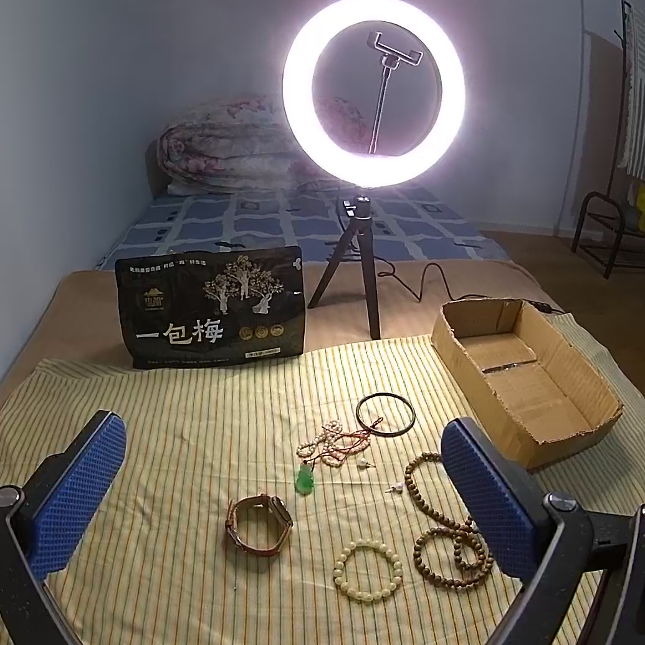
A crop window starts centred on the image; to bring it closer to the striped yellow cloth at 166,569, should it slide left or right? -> left
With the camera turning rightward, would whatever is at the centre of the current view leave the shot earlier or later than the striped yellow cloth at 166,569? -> later
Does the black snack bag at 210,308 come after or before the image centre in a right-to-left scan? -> after
